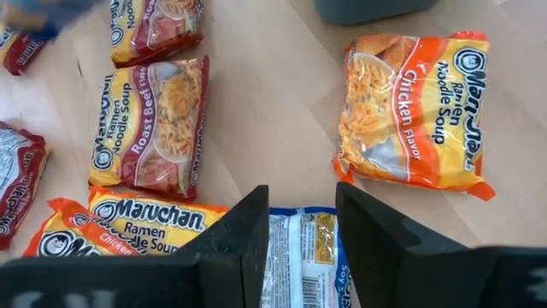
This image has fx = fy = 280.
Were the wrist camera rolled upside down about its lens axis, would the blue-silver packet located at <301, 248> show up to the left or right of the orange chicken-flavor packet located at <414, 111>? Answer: right
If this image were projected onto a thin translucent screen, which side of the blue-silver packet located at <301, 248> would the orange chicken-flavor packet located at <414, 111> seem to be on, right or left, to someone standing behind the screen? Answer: left
